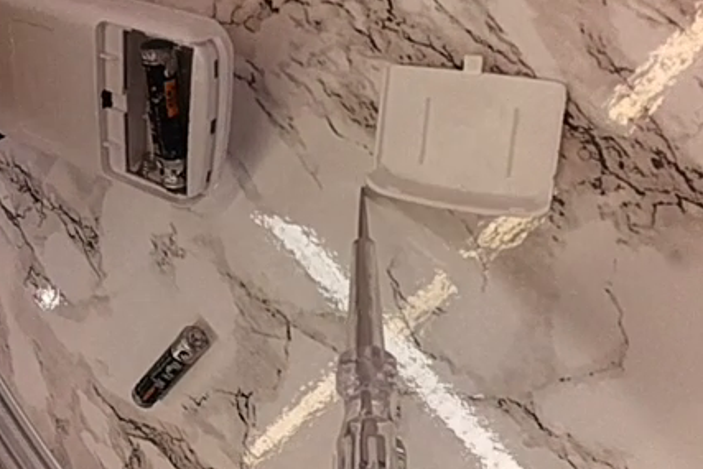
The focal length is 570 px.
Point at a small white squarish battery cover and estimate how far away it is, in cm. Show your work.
Pixel: (466, 135)
Endpoints: (380, 120), (559, 146)
Size in the image = √((559 − 380)² + (146 − 120)²) = 181 px
Actual size ≈ 4.8 cm
Distance from the camera = focal length × actual size / size in the image = 570 × 4.8 / 181 = 15.1 cm
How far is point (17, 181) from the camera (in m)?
0.222
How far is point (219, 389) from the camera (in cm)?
19.1
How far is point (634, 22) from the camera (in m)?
0.123
